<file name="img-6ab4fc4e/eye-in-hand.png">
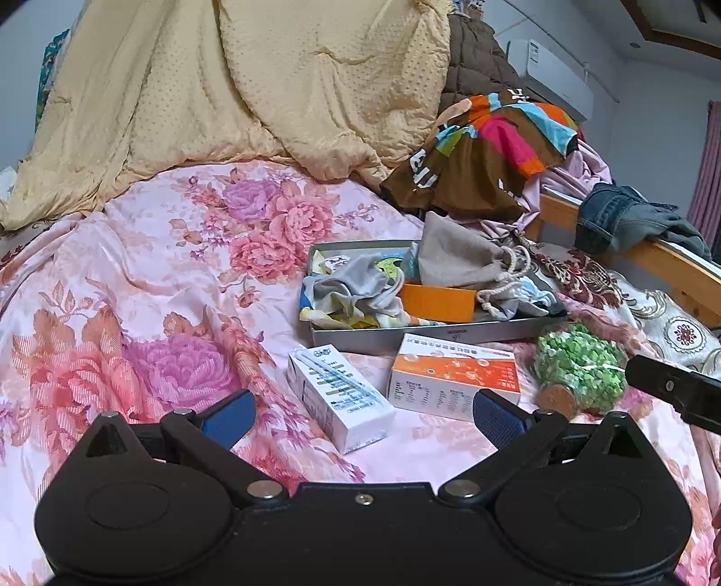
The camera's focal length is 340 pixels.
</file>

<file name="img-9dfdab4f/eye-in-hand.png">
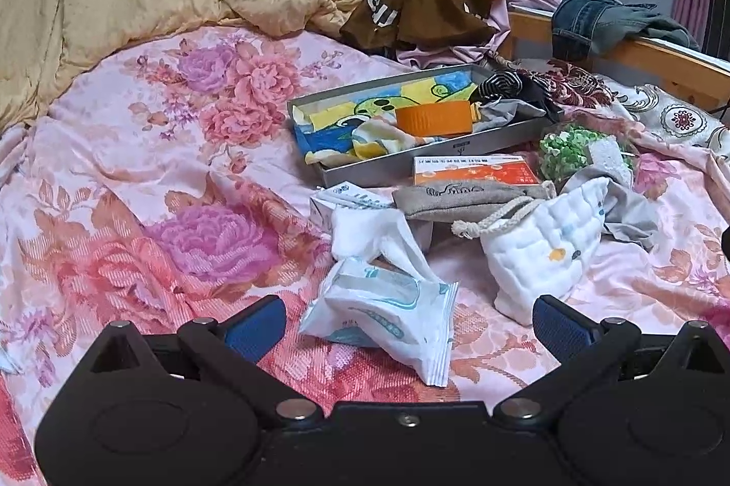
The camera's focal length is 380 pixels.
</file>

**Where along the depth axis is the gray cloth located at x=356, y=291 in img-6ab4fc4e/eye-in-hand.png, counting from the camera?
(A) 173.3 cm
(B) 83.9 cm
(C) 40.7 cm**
C

